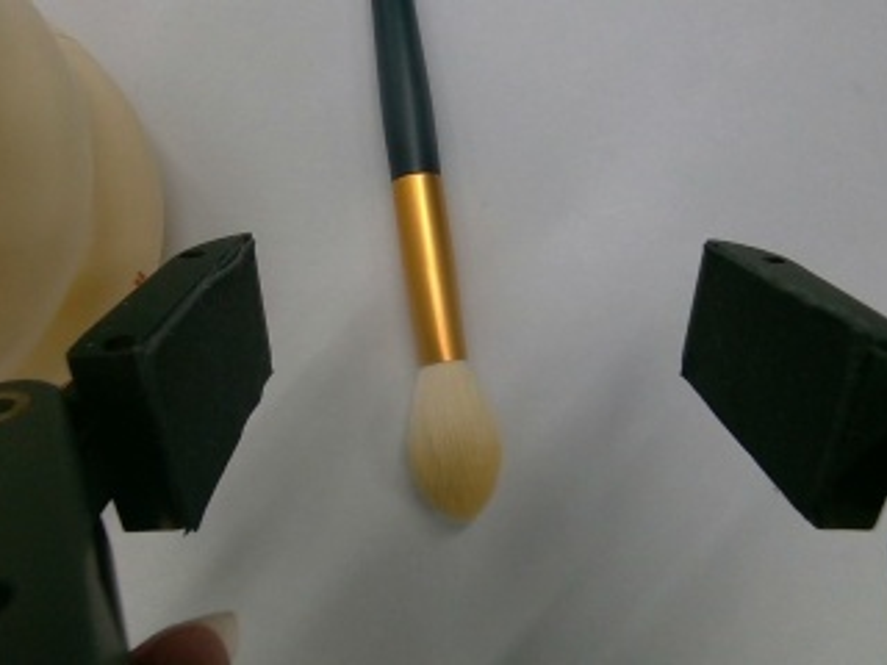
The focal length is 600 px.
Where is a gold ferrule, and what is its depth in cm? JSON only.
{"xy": [419, 211], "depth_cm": 14.8}
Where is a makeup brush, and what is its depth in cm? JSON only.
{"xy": [453, 436], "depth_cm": 13.6}
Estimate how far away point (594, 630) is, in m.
0.153
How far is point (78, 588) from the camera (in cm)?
4.9
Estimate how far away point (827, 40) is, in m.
0.167
